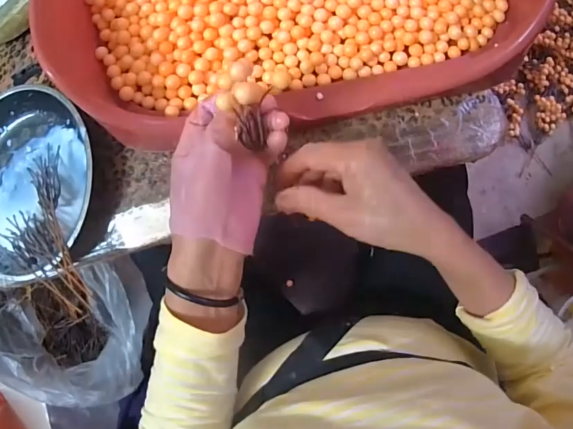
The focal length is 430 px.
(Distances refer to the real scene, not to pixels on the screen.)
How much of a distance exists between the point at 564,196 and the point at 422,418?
2.520 feet

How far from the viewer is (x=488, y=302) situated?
0.31 metres

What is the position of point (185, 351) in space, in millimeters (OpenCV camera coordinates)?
(-73, 101, 293)

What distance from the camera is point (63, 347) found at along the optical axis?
2.591 ft

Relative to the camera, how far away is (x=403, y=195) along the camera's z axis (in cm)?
29.0

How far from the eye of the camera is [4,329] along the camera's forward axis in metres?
0.71

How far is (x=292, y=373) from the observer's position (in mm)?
347

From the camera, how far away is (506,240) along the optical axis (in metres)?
0.83

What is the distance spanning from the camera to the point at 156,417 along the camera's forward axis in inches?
11.88

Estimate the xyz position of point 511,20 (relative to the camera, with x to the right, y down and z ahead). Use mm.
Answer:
(226, -196, 348)

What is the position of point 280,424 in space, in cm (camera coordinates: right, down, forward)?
(-0.2, 14.7, 27.2)

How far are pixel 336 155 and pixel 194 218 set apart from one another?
0.11m

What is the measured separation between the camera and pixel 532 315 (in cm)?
30.4

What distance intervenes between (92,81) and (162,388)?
0.28 metres

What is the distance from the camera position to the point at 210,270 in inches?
11.49
